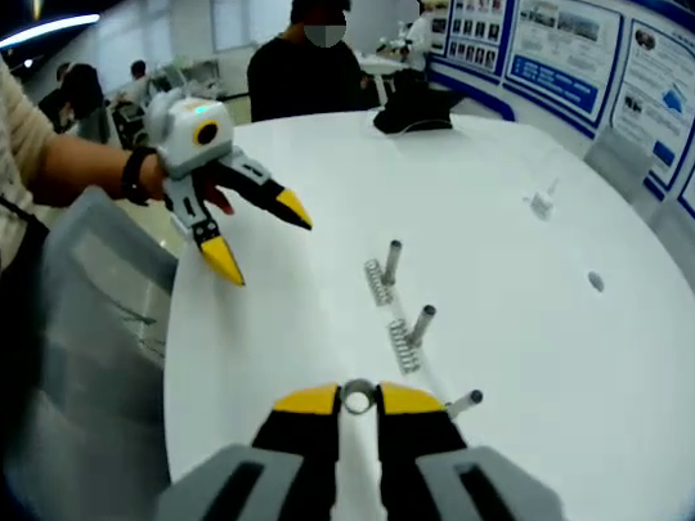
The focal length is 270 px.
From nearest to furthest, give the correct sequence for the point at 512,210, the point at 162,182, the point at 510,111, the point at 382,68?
the point at 162,182 < the point at 512,210 < the point at 382,68 < the point at 510,111

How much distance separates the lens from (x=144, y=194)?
24.4 centimetres

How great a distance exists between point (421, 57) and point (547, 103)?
1209 mm

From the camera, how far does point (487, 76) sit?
214.4 cm

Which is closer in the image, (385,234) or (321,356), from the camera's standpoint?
(321,356)

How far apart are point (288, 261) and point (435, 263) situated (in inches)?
6.90

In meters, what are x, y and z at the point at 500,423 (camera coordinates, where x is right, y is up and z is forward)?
(0.137, -0.151, 0.186)

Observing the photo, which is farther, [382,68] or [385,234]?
[382,68]

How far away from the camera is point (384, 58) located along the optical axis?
189.6cm

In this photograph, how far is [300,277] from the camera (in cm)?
29.9

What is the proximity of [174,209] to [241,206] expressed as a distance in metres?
0.181

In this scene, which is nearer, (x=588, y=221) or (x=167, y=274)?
(x=167, y=274)

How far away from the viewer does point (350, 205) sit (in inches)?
15.30

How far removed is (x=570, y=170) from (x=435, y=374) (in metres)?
0.780

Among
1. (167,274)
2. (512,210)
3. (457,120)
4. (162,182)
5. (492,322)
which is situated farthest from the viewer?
(457,120)

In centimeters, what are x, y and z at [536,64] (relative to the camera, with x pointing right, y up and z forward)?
(164.1, 173.9, 147.5)

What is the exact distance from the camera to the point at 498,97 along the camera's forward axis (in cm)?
211.1

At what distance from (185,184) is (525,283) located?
1.333 ft

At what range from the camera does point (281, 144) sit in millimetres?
537

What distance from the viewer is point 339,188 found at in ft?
1.369

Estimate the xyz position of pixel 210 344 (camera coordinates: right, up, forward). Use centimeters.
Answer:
(-13.8, -8.4, 23.9)

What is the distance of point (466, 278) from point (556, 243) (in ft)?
0.699

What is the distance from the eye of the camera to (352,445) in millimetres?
183
